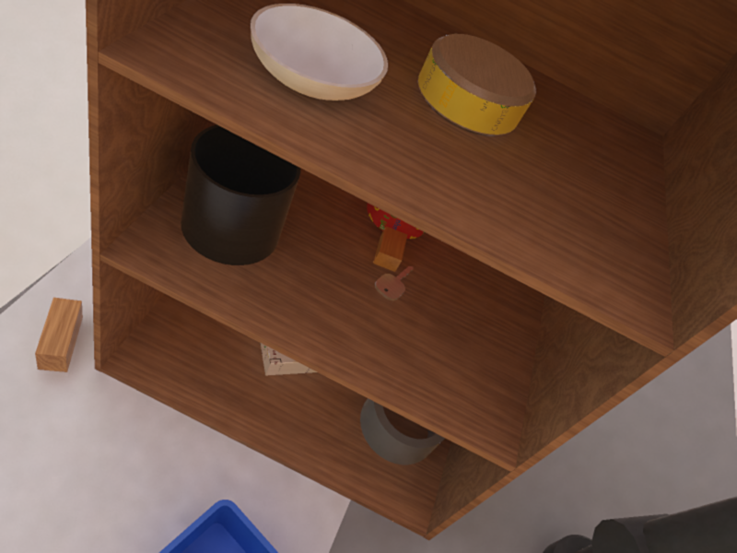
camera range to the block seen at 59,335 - 60.2 centimetres.
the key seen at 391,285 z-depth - 56.8 centimetres.
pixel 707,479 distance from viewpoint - 81.5 centimetres.
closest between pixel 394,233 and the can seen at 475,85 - The can seen at 475,85.
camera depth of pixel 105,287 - 52.8 centimetres.
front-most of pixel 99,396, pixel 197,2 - Pixel 197,2.
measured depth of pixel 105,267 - 50.8 centimetres.
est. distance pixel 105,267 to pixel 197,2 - 23.4 centimetres.
